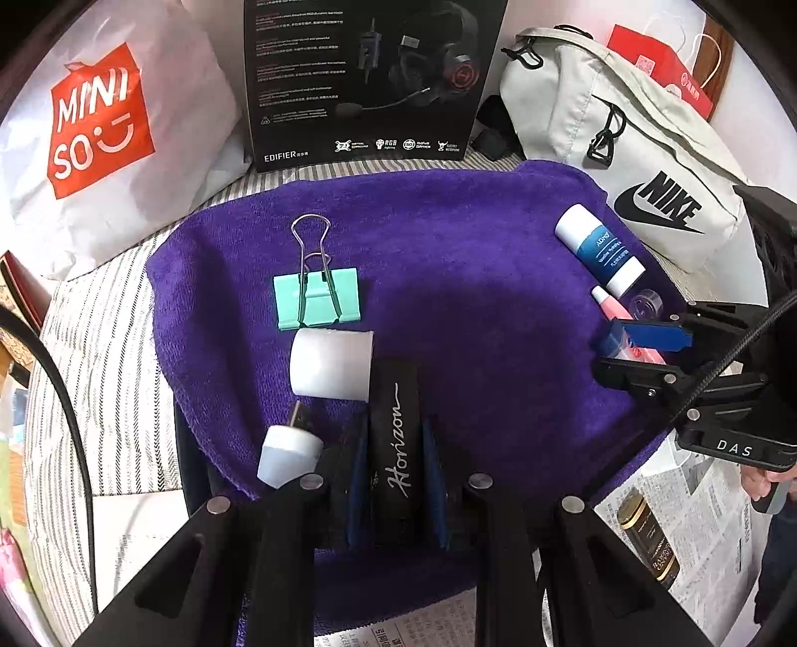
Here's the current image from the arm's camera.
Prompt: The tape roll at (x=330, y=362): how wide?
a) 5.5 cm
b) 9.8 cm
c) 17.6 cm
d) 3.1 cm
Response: d

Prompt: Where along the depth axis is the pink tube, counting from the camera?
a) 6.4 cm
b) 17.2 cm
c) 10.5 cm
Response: b

